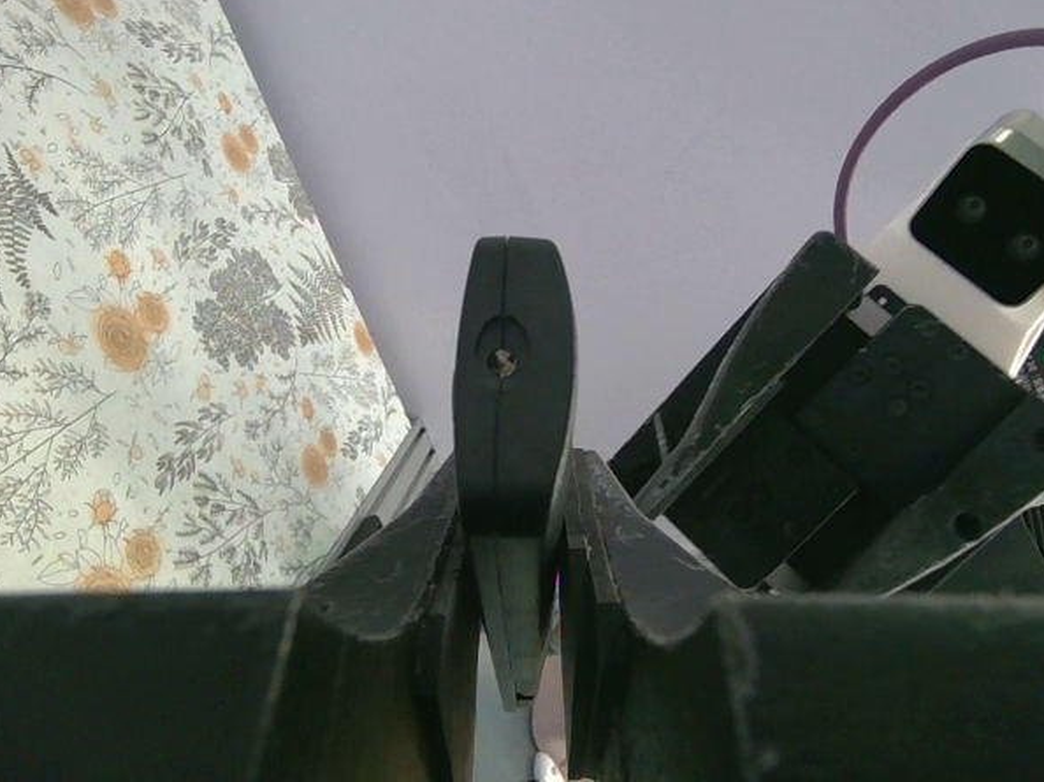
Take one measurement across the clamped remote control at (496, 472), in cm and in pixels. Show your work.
Real size ≈ 1.2 cm
Endpoints: (455, 471), (566, 476)
Apparent size = √((566 − 455)² + (476 − 471)²) = 111 px
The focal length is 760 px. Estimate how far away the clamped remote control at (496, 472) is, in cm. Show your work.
Depth = focal length × real size / apparent size = 760 × 1.2 / 111 = 8.2 cm
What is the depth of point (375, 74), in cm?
80.6
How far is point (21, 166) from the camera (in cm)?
45.7
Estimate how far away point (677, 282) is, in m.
0.846
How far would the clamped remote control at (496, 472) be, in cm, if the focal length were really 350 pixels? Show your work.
Depth = focal length × real size / apparent size = 350 × 1.2 / 111 = 3.8 cm
